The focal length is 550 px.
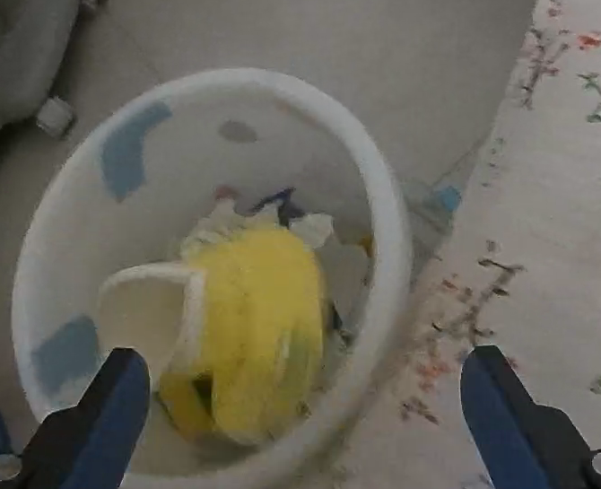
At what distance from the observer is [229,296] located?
9.30 inches

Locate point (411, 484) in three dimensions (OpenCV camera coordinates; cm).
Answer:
(3.0, 6.7, 14.2)

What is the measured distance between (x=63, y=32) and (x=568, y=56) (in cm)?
84.3

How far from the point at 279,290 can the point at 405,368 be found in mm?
81

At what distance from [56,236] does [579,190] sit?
0.232 metres

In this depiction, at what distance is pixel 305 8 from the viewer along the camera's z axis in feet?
2.271

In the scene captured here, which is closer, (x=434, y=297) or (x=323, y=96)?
(x=434, y=297)

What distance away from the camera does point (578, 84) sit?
6.57 inches

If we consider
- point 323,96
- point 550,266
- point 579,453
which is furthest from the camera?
point 323,96

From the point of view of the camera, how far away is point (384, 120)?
22.56 inches

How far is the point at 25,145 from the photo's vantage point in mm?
836

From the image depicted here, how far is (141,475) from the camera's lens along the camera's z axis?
0.188 m

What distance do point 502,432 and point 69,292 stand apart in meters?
0.235

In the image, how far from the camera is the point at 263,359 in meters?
0.226

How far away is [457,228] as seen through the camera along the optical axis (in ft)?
0.590

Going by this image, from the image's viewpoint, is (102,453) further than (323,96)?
No

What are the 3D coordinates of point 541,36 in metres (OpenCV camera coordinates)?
(0.096, -0.082, 0.195)

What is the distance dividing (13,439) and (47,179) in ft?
1.255

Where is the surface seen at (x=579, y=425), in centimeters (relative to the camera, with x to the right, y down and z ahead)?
(7.4, 4.9, 12.9)

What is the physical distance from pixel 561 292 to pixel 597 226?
23 millimetres

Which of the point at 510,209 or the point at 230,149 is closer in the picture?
the point at 510,209

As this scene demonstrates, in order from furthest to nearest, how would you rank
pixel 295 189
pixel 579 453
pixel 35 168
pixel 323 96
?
1. pixel 35 168
2. pixel 295 189
3. pixel 323 96
4. pixel 579 453

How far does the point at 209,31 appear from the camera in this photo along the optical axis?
75.1cm
